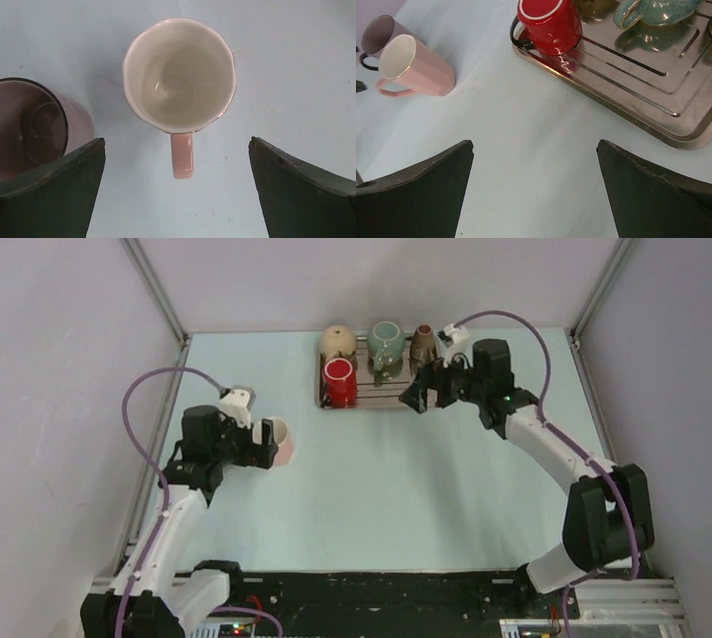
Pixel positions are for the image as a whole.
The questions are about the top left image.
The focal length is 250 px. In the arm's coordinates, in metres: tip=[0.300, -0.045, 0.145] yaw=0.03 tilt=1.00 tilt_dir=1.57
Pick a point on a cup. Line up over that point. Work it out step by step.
Cup: at (20, 125)
Spot straight below the gripper: (175, 144)
Offset right in the picture ≈ -0.162 m
Offset up in the picture ≈ 0.021 m
Picture right, in the arm's axes = (cos(yaw), sin(yaw)) = (cos(0.03), sin(0.03)) = (1.000, 0.030)
Picture up, in the arm's axes = (-sin(yaw), cos(yaw)) = (-0.030, 1.000)
Move = offset right * picture right + offset up * picture up = -0.162 * (1.000, 0.030) + 0.021 * (-0.030, 1.000) = (-0.163, 0.016) m
New position = tip + move = (0.300, -0.045) + (-0.163, 0.016) = (0.137, -0.029) m
Distance to move = sqrt((-0.163)^2 + 0.016^2) = 0.164 m
Already lined up (within 0.02 m)? 0.164 >= 0.02, so no
